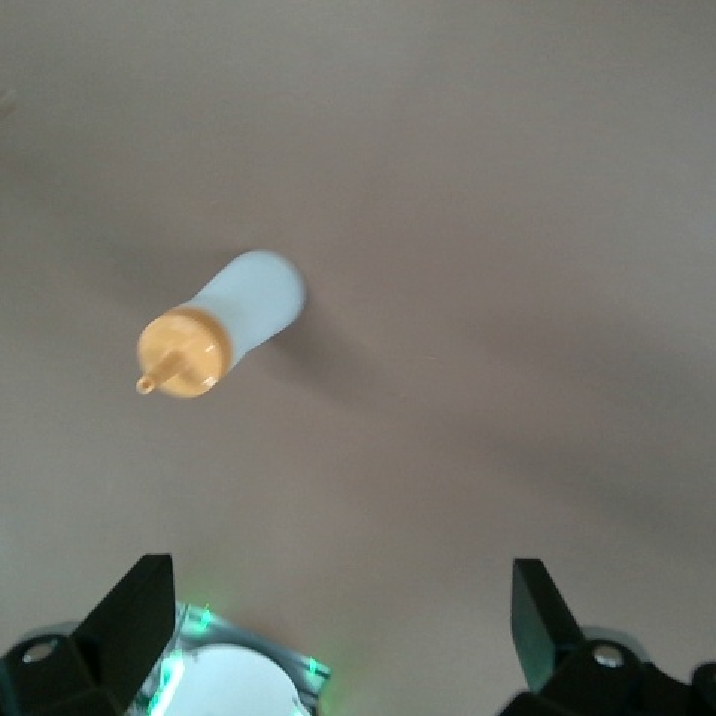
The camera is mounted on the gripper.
Could you work out how far sideways the hand needs to shift to line up with the bottle @ [197, 342]? In centimeters, please.

left: 9.8

What is the remaining forward travel for the fingers to reach the bottle @ [197, 342]? In centimeters, please. Number only.

18.4

